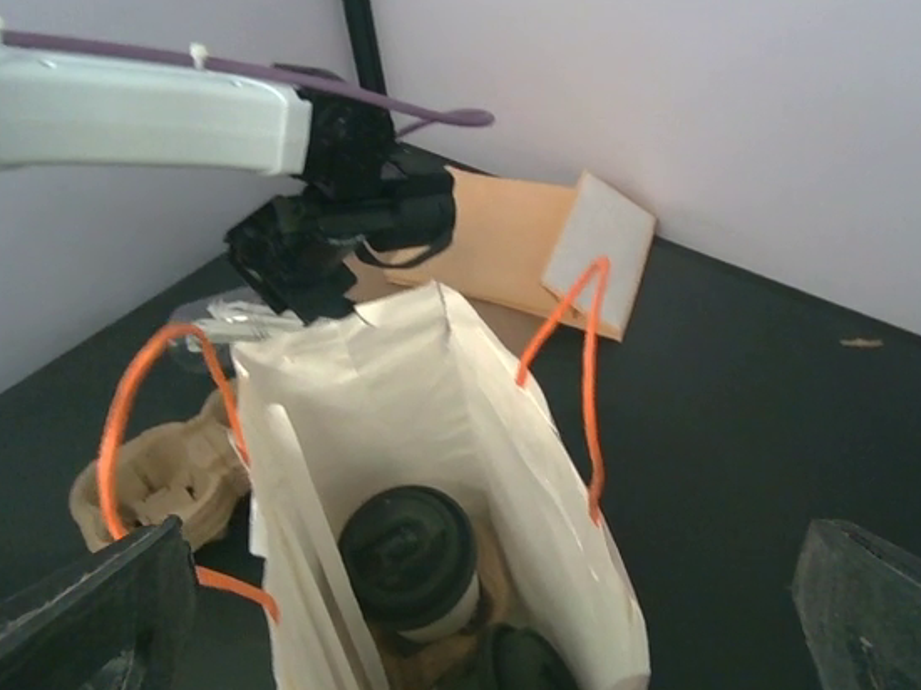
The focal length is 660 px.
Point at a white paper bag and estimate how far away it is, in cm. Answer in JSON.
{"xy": [389, 396], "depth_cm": 38.1}
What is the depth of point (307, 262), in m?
0.50
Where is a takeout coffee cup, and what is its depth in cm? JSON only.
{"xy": [407, 546], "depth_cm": 39.6}
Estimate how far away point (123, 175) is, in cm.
76.3
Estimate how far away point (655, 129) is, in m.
0.72
